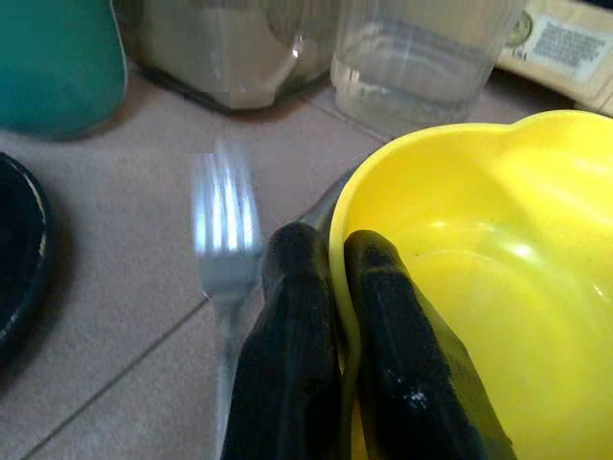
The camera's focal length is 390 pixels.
<question>How far apart, point to point, are the spot at <589, 290> and the yellow bowl at <479, 260>? (in centimetres)</question>
<answer>3.9 centimetres.</answer>
<question>Going by depth from the camera, is the spot at <163, 159> the nearer one relative to the spot at <174, 372>? Return a boolean.</question>
<answer>False</answer>
<question>The spot at <47, 184> is how far from the spot at <163, 159>? (in centimetres)</question>
<answer>5.2 centimetres.</answer>
<question>Guess how far the yellow bowl at <479, 260> is from the lens. (in centimetres)</question>
<answer>14.9 centimetres.</answer>
